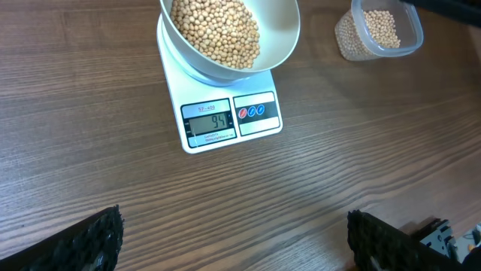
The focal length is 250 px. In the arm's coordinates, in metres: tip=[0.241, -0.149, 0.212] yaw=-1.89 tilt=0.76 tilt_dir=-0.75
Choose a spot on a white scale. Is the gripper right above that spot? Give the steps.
White scale: at (228, 113)
Spot straight below the gripper: (172, 199)
Gap right in the picture: about 0.062 m
Gap up in the picture: about 0.113 m
Picture right, in the arm's axes = (cos(yaw), sin(yaw)) = (cos(-1.89), sin(-1.89)) = (-0.314, -0.949)
Picture up, in the arm's axes = (-sin(yaw), cos(yaw)) = (0.949, -0.314)
Move = gap right * picture right + gap up * picture up = 0.062 * (-0.314, -0.949) + 0.113 * (0.949, -0.314) = (0.088, -0.094) m
New position = tip + move = (0.241, -0.149) + (0.088, -0.094) = (0.329, -0.243) m
Length of the move = sqrt(0.088^2 + (-0.094)^2) = 0.129 m
Lined up (within 0.02 m)? 0.129 >= 0.02, so no
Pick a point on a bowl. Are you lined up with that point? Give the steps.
Bowl: at (276, 15)
Spot straight below the gripper: (172, 199)
Gap right in the picture: about 0.107 m
Gap up in the picture: about 0.239 m
Picture right, in the arm's axes = (cos(yaw), sin(yaw)) = (cos(-1.89), sin(-1.89)) = (-0.314, -0.949)
Picture up, in the arm's axes = (-sin(yaw), cos(yaw)) = (0.949, -0.314)
Move = gap right * picture right + gap up * picture up = 0.107 * (-0.314, -0.949) + 0.239 * (0.949, -0.314) = (0.193, -0.177) m
New position = tip + move = (0.241, -0.149) + (0.193, -0.177) = (0.434, -0.326) m
Length of the move = sqrt(0.193^2 + (-0.177)^2) = 0.262 m
Lined up (within 0.02 m)? 0.262 >= 0.02, so no
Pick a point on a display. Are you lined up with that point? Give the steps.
Display: at (211, 123)
Spot straight below the gripper: (172, 199)
Gap right in the picture: about 0.040 m
Gap up in the picture: about 0.096 m
Picture right, in the arm's axes = (cos(yaw), sin(yaw)) = (cos(-1.89), sin(-1.89)) = (-0.314, -0.949)
Picture up, in the arm's axes = (-sin(yaw), cos(yaw)) = (0.949, -0.314)
Move = gap right * picture right + gap up * picture up = 0.040 * (-0.314, -0.949) + 0.096 * (0.949, -0.314) = (0.079, -0.068) m
New position = tip + move = (0.241, -0.149) + (0.079, -0.068) = (0.320, -0.217) m
Length of the move = sqrt(0.079^2 + (-0.068)^2) = 0.104 m
Lined up (within 0.02 m)? 0.104 >= 0.02, so no
